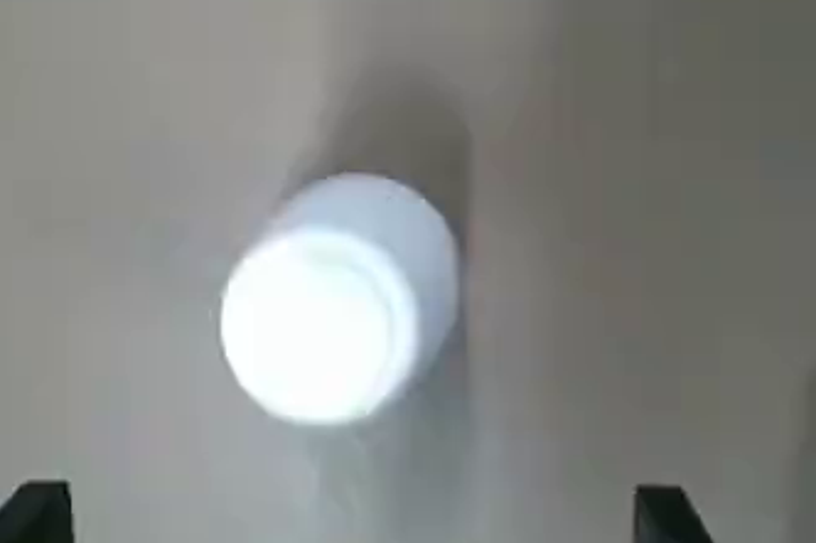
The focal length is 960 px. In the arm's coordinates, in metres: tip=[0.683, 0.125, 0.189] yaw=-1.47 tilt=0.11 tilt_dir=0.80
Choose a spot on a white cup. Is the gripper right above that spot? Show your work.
White cup: at (337, 293)
Going straight down, the gripper lands at: (414, 361)
Offset right in the picture ≈ -0.020 m
Offset up in the picture ≈ 0.020 m
Picture right, in the arm's axes = (cos(yaw), sin(yaw)) = (cos(-1.47), sin(-1.47)) = (0.101, -0.995)
Picture up, in the arm's axes = (-sin(yaw), cos(yaw)) = (0.995, 0.101)
Move = offset right · picture right + offset up · picture up = -0.020 · (0.101, -0.995) + 0.020 · (0.995, 0.101) = (0.018, 0.022) m
Target = tip + move = (0.683, 0.125) + (0.018, 0.022) = (0.701, 0.147) m
Length of the move = √(0.018² + 0.022²) = 0.028 m
Lined up (within 0.02 m)? 0.028 ≥ 0.02, so no
